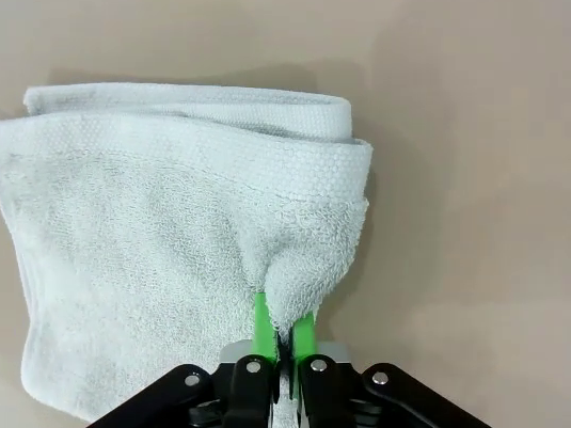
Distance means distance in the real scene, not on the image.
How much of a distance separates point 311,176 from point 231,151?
29 millimetres

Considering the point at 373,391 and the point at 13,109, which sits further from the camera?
the point at 13,109

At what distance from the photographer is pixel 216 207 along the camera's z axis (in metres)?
0.138

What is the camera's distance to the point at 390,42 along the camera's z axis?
0.444ft

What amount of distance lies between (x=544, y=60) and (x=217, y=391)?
0.168 metres

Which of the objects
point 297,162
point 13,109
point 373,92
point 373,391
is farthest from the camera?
point 13,109

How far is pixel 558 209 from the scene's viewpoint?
0.136m

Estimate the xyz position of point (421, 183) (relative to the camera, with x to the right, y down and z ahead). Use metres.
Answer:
(0.053, -0.012, 0.146)

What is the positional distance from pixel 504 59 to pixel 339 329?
135 millimetres

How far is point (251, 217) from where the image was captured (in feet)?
0.428

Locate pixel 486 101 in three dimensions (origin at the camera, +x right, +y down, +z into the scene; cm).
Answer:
(7.8, -4.4, 13.3)

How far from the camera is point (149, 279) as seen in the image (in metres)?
0.154

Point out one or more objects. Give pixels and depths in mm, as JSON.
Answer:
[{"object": "cream towel", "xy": [176, 240], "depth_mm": 146}]

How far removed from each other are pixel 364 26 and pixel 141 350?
0.169m

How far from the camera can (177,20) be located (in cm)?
14.8

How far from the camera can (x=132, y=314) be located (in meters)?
0.161

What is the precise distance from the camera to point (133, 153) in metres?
0.141

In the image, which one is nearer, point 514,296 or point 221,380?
point 221,380
